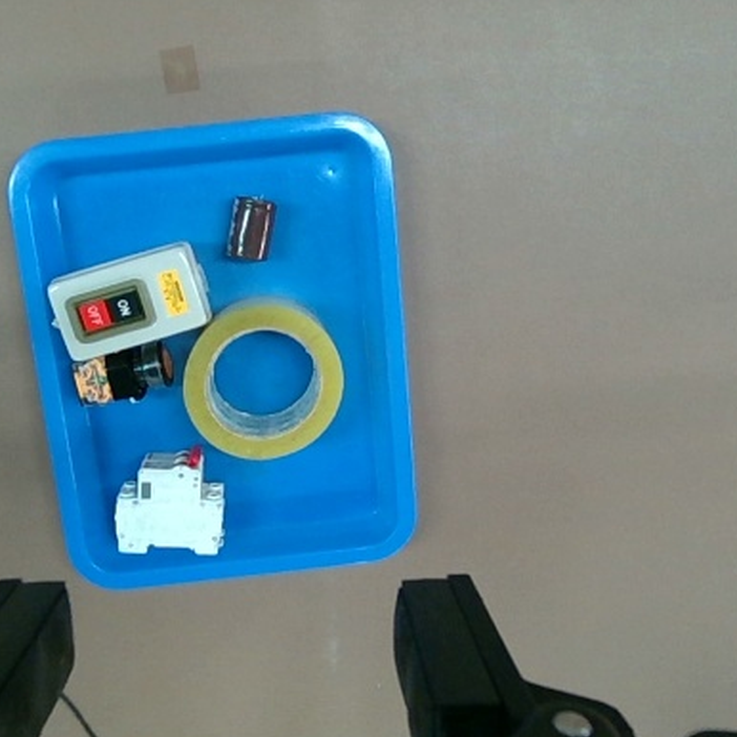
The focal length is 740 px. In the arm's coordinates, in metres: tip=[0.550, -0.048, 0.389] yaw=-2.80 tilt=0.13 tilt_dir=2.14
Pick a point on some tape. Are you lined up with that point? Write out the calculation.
Tape: at (260, 436)
Spot straight below the gripper: (250, 323)
Offset right in the picture ≈ 0.004 m
Offset up in the picture ≈ -0.083 m
Picture right, in the arm's axes = (cos(yaw), sin(yaw)) = (cos(-2.80), sin(-2.80)) = (-0.942, -0.335)
Picture up, in the arm's axes = (-sin(yaw), cos(yaw)) = (0.335, -0.942)
Move = offset right × picture right + offset up × picture up = 0.004 × (-0.942, -0.335) + (-0.083) × (0.335, -0.942) = (-0.032, 0.077) m
New position = tip + move = (0.550, -0.048) + (-0.032, 0.077) = (0.518, 0.029) m
Length of the move = √((-0.032)² + 0.077²) = 0.083 m
Lined up (within 0.02 m)? 0.083 ≥ 0.02, so no
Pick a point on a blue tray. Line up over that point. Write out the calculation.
Blue tray: at (98, 197)
Spot straight below the gripper: (250, 323)
Offset right in the picture ≈ -0.106 m
Offset up in the picture ≈ 0.086 m
Picture right, in the arm's axes = (cos(yaw), sin(yaw)) = (cos(-2.80), sin(-2.80)) = (-0.942, -0.335)
Picture up, in the arm's axes = (-sin(yaw), cos(yaw)) = (0.335, -0.942)
Move = offset right × picture right + offset up × picture up = -0.106 × (-0.942, -0.335) + 0.086 × (0.335, -0.942) = (0.129, -0.046) m
New position = tip + move = (0.550, -0.048) + (0.129, -0.046) = (0.679, -0.094) m
Length of the move = √(0.129² + (-0.046)²) = 0.137 m
Lined up before the move (within 0.02 m)? 0.137 ≥ 0.02, so no
